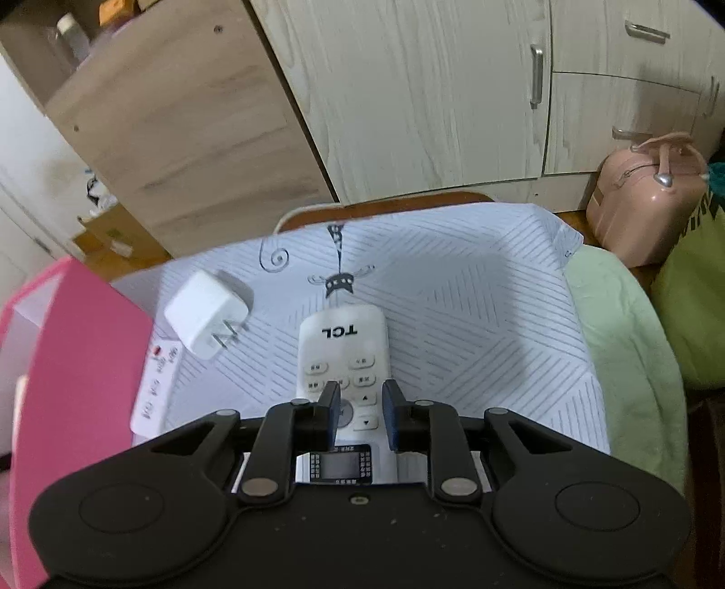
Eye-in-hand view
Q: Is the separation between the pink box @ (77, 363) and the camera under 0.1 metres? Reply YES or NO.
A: NO
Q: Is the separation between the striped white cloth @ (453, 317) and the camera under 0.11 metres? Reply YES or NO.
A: NO
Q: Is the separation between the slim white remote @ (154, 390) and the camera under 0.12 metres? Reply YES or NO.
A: NO
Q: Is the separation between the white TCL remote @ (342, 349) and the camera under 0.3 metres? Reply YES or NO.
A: YES
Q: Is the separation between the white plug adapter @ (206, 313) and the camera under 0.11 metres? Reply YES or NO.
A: NO
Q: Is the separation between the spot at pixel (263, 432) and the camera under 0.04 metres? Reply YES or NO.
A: NO
